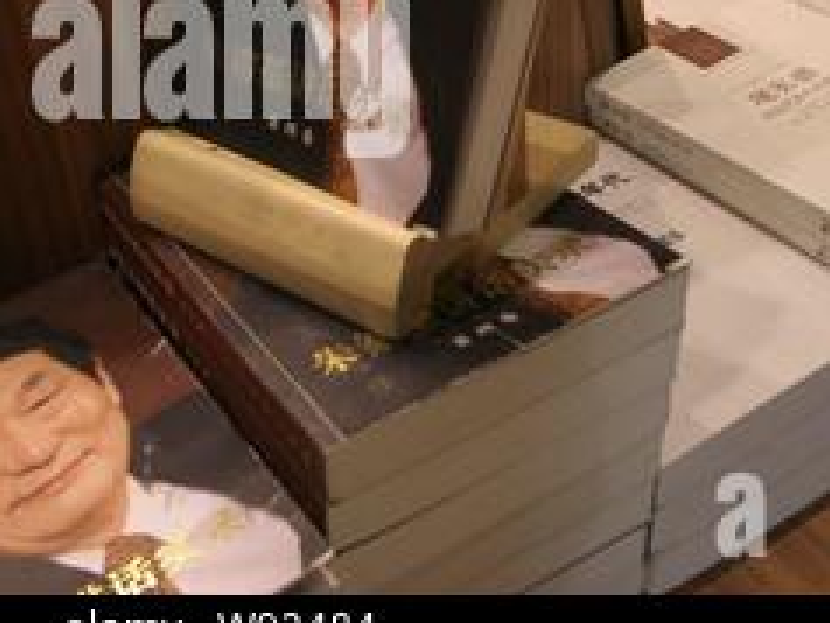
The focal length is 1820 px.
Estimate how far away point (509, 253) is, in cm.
72.8
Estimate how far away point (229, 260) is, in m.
0.746
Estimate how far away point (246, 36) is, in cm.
78.6
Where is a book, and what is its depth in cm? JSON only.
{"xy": [425, 379], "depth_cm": 67.3}
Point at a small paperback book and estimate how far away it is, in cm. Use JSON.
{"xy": [43, 463], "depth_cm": 70.2}
